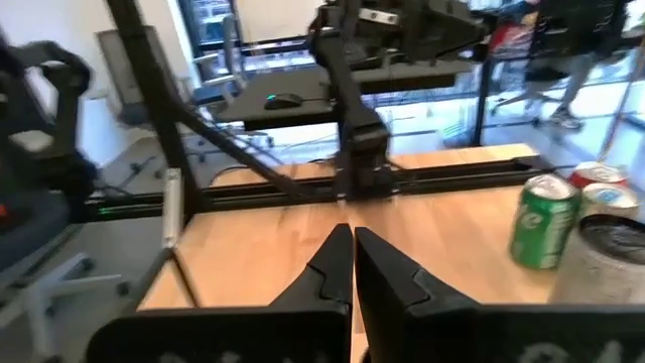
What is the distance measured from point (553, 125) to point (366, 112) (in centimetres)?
311.9

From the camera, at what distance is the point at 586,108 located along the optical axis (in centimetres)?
310.2

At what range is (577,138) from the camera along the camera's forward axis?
2723 millimetres

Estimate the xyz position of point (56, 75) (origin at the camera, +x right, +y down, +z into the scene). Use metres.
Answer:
(-0.593, -0.232, 0.704)

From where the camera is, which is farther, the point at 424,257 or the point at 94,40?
the point at 94,40

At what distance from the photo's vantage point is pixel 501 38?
7.648 feet

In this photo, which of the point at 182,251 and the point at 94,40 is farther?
the point at 94,40

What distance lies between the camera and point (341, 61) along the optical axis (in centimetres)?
67.1

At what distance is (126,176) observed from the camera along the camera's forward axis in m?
2.84

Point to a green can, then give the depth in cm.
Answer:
[543,222], 42.0 cm

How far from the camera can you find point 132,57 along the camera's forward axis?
0.53 meters

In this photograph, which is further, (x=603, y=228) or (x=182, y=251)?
(x=182, y=251)

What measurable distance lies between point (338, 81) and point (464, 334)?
65.1 centimetres

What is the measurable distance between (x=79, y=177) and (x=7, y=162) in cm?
109.5

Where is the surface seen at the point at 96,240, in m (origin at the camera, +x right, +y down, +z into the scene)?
(-1.450, 0.365, 2.013)

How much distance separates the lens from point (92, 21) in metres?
2.71

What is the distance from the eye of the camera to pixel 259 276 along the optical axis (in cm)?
51.3

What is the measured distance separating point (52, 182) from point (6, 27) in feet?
8.05
